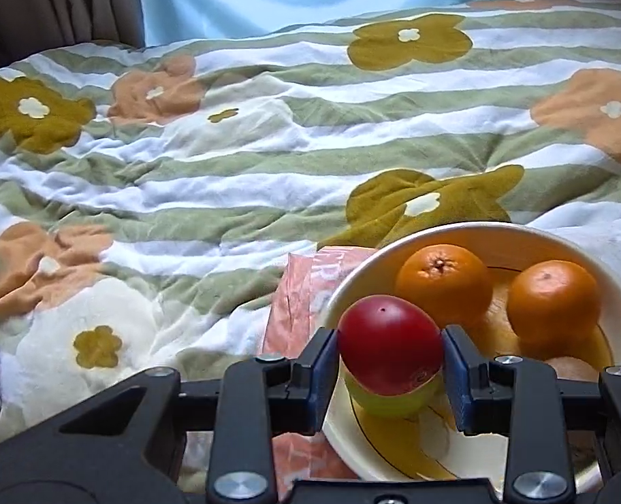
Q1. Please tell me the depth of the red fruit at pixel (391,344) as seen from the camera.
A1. Seen from the camera, the red fruit at pixel (391,344) lies at a depth of 136 millimetres.

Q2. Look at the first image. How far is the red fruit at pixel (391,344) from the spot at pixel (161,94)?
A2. A straight line from the red fruit at pixel (391,344) to the spot at pixel (161,94) would be 1088 millimetres long.

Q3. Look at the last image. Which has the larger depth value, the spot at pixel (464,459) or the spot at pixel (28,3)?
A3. Given the spot at pixel (464,459) and the spot at pixel (28,3), the farther one from the lens is the spot at pixel (28,3).

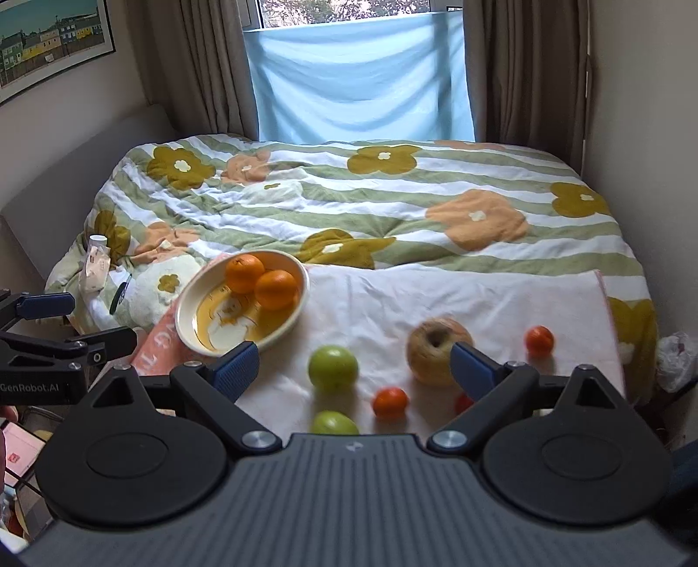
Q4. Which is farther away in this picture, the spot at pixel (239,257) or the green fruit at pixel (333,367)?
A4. Of the pair the spot at pixel (239,257) and the green fruit at pixel (333,367), the one farther out is the spot at pixel (239,257).

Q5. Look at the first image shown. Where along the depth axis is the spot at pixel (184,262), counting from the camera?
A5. Measured from the camera, the spot at pixel (184,262) is 723 millimetres away.

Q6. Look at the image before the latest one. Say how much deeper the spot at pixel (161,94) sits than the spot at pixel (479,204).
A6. The camera's distance to the spot at pixel (161,94) is greater than its distance to the spot at pixel (479,204) by 447 millimetres.

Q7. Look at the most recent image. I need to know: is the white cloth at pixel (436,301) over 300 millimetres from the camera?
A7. Yes

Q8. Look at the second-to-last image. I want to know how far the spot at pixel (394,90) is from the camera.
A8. The spot at pixel (394,90) sits 894 millimetres from the camera.

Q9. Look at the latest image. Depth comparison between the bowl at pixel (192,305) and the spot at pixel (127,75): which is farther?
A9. When the bowl at pixel (192,305) and the spot at pixel (127,75) are compared by camera distance, the farther is the spot at pixel (127,75).

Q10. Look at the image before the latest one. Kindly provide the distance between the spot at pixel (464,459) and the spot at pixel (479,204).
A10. Between the spot at pixel (464,459) and the spot at pixel (479,204), the distance is 447 millimetres.

